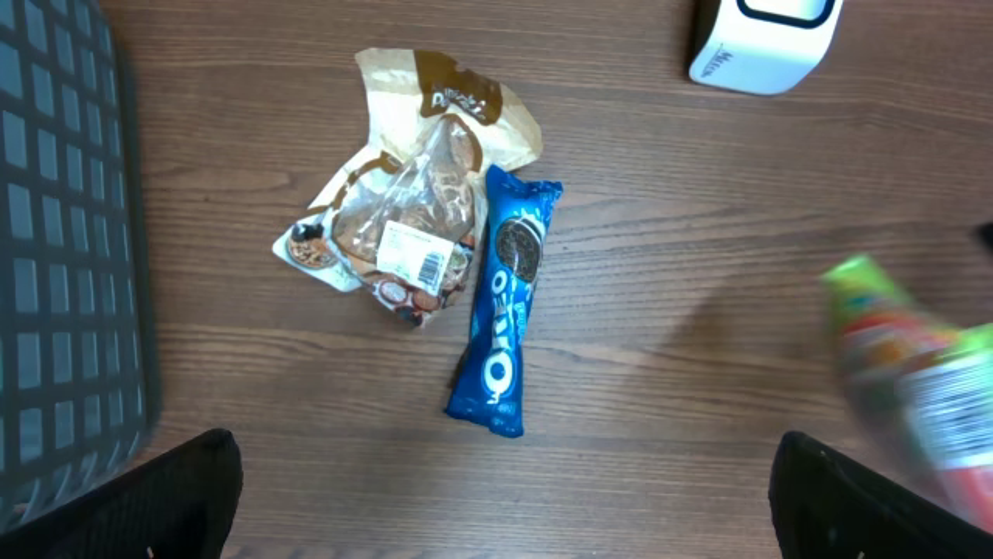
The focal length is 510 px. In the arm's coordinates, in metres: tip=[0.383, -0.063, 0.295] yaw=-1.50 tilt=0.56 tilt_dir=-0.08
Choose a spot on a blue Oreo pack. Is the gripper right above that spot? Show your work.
Blue Oreo pack: at (487, 395)
Going straight down, the gripper lands at: (461, 359)
Offset right in the picture ≈ 0.018 m
Offset up in the picture ≈ -0.022 m
Picture right, in the arm's axes = (cos(yaw), sin(yaw)) = (cos(-1.50), sin(-1.50)) = (0.071, -0.997)
Picture up, in the arm's axes = (-sin(yaw), cos(yaw)) = (0.997, 0.071)
Move = offset right × picture right + offset up × picture up = 0.018 × (0.071, -0.997) + (-0.022) × (0.997, 0.071) = (-0.021, -0.020) m
Goal = tip + move = (0.383, -0.063) + (-0.021, -0.020) = (0.362, -0.083) m
Distance to move = √((-0.021)² + (-0.020)²) = 0.029 m
Lined up (within 0.02 m)? 0.029 ≥ 0.02, so no
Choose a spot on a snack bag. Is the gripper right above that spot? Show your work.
Snack bag: at (388, 232)
Going straight down, the gripper lands at: (461, 359)
Offset right in the picture ≈ -0.053 m
Offset up in the picture ≈ 0.090 m
Picture right, in the arm's axes = (cos(yaw), sin(yaw)) = (cos(-1.50), sin(-1.50)) = (0.071, -0.997)
Picture up, in the arm's axes = (-sin(yaw), cos(yaw)) = (0.997, 0.071)
Move = offset right × picture right + offset up × picture up = -0.053 × (0.071, -0.997) + 0.090 × (0.997, 0.071) = (0.086, 0.059) m
Goal = tip + move = (0.383, -0.063) + (0.086, 0.059) = (0.469, -0.004) m
Distance to move = √(0.086² + 0.059²) = 0.104 m
Lined up (within 0.02 m)? 0.104 ≥ 0.02, so no
